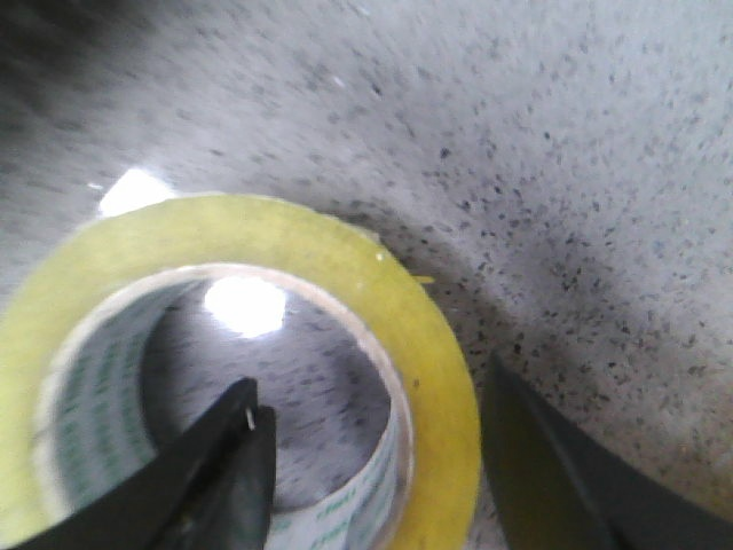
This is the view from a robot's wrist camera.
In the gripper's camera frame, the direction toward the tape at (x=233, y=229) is up.
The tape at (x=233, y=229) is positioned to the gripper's left.
